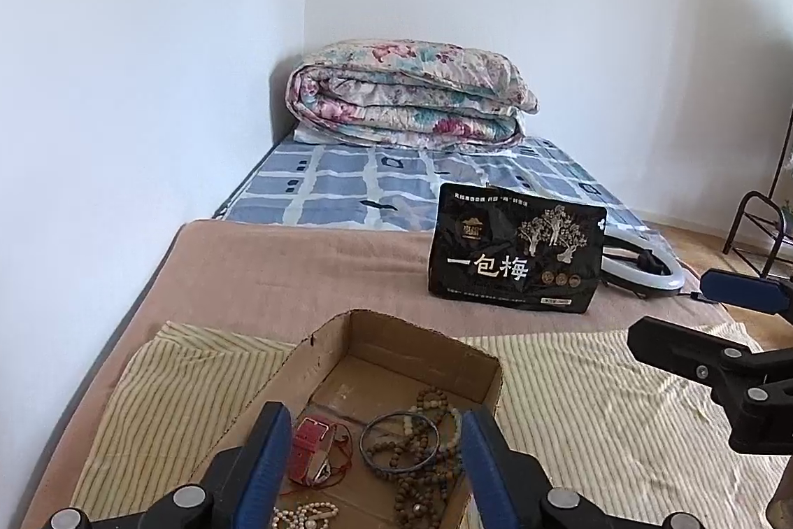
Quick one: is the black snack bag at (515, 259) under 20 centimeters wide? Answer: yep
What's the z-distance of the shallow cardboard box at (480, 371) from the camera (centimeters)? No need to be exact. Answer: 40 centimeters
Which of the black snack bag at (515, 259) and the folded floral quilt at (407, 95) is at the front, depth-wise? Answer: the black snack bag
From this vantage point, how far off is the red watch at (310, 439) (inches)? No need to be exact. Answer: 12 inches
